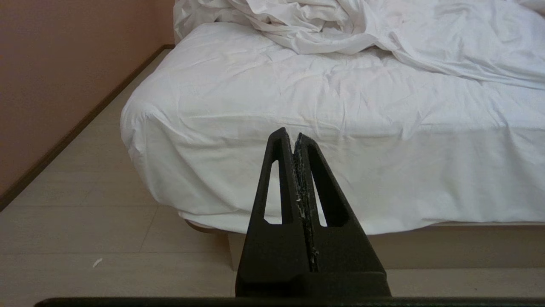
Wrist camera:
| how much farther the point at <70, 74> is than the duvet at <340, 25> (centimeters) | 67.0 |
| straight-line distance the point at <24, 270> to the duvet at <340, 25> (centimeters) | 111.6 |
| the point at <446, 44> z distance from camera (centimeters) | 58.7 |
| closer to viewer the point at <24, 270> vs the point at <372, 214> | point at <372, 214> |
